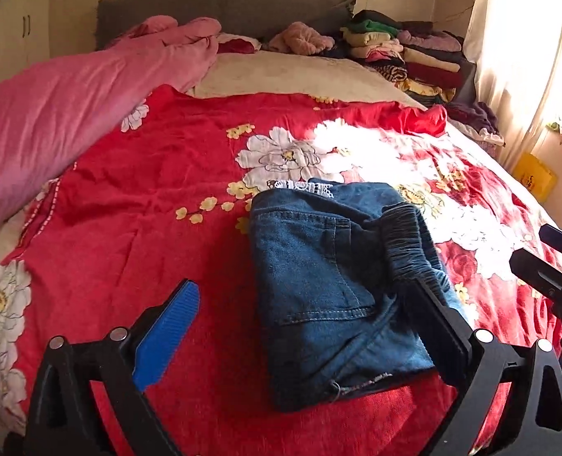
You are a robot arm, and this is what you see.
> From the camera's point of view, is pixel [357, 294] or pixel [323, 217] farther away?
Pixel [323, 217].
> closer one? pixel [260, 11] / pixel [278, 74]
Pixel [278, 74].
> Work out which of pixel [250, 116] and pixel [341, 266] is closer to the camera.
Pixel [341, 266].
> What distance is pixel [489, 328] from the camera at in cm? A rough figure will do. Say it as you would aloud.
Eighteen centimetres.
